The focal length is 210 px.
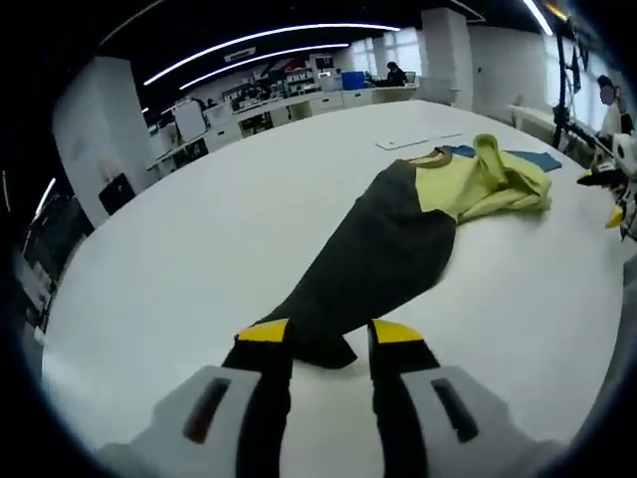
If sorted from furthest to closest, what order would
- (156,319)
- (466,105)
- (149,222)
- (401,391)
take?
(466,105)
(149,222)
(156,319)
(401,391)

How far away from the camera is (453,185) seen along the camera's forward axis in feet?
0.89

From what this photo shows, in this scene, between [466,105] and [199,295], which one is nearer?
[199,295]

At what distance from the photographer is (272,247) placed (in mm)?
265

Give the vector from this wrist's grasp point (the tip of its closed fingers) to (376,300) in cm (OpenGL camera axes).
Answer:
(4.6, -0.8, -5.4)

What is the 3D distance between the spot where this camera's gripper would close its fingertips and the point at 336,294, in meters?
0.06

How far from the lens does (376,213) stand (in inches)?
9.81

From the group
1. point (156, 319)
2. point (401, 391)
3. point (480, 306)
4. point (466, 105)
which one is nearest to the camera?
point (401, 391)

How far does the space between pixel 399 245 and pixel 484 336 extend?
0.13 metres

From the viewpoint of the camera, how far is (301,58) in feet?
14.56

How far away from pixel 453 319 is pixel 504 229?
0.507 ft

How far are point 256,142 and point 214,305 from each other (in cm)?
64.4

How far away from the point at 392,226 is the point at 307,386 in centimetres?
18.5

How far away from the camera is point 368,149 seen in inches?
17.14

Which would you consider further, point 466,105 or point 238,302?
point 466,105

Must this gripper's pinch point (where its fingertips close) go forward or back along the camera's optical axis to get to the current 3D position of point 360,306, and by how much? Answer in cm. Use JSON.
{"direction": "forward", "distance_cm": 5.2}

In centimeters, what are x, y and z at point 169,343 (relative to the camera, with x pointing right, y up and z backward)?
(-20.1, -13.7, -18.3)

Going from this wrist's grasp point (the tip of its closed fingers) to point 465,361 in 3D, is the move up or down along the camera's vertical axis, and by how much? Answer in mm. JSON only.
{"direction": "down", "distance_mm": 54}

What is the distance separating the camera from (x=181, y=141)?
167.4cm

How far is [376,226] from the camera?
233 millimetres

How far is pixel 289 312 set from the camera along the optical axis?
17.7 cm

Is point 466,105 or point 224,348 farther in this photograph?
point 466,105

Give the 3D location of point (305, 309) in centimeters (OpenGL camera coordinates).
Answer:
(-2.0, -6.5, -17.6)

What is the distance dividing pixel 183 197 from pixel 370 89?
2436 millimetres

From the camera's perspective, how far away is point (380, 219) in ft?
0.79

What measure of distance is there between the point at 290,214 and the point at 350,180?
11.9 centimetres

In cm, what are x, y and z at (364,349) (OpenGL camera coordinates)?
(3.1, -9.6, -15.7)
